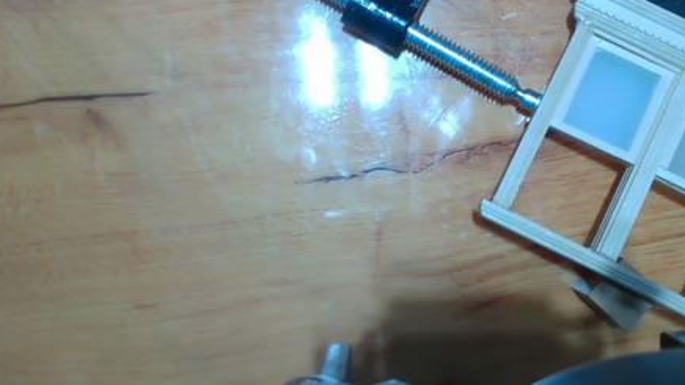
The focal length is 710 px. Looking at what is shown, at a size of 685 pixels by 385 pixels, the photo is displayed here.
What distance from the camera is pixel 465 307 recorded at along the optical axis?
1.384ft

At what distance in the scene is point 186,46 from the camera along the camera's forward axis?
427 mm

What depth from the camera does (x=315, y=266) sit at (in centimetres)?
42.7

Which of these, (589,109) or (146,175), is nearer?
(589,109)

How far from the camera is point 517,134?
418 millimetres

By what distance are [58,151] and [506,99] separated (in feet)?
0.879

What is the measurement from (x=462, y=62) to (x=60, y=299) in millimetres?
275

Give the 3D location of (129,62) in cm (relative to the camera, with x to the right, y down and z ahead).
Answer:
(-12.6, -7.7, 42.8)

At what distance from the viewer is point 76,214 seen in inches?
17.04

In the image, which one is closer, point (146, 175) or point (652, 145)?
point (652, 145)

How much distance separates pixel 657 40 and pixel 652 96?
0.031 m

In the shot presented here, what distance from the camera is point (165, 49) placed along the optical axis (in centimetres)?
42.7

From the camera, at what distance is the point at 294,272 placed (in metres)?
0.428

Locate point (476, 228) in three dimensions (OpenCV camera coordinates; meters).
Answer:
(0.080, 0.022, 0.421)

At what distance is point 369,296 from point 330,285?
0.080 ft

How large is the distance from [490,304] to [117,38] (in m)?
0.272

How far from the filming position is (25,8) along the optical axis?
0.430 metres

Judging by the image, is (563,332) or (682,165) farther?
(563,332)

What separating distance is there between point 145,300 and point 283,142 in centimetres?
12.6

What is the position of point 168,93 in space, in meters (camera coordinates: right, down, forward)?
(-0.103, -0.059, 0.428)

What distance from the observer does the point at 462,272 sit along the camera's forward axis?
42.2 centimetres
